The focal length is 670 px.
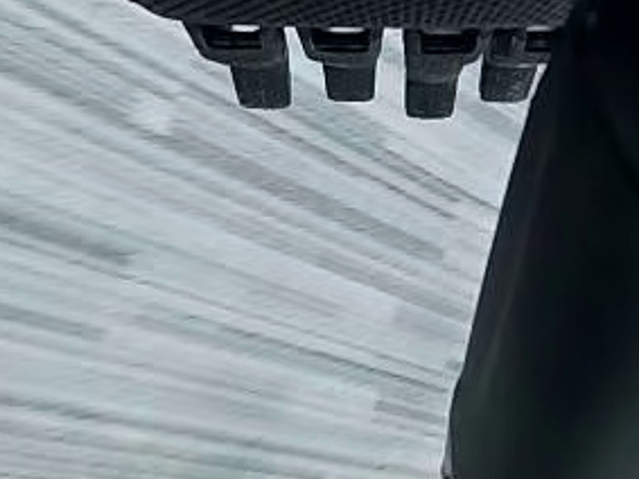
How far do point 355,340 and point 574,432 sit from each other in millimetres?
754

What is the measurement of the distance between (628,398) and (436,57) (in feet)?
0.305

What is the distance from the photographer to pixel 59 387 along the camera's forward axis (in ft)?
2.017

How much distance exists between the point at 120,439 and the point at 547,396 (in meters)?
0.644

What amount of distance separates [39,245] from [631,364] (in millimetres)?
615

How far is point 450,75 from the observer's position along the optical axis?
5.74 inches

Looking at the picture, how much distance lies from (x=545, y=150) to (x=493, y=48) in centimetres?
7.4

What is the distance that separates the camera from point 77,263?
624 mm

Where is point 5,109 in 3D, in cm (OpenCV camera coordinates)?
(-25.9, -11.0, 59.0)

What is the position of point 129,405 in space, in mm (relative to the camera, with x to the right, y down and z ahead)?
(-172, 152, 650)

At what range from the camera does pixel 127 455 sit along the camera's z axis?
25.53 inches

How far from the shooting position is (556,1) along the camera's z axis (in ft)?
0.214

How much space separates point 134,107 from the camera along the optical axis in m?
0.650

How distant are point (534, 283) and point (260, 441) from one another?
71.5 centimetres

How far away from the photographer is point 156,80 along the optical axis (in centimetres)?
66.3

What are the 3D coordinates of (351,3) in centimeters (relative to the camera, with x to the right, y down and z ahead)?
(0.4, -2.7, 7.6)

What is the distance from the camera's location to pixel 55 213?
0.612 m

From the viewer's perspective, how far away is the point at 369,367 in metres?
0.812
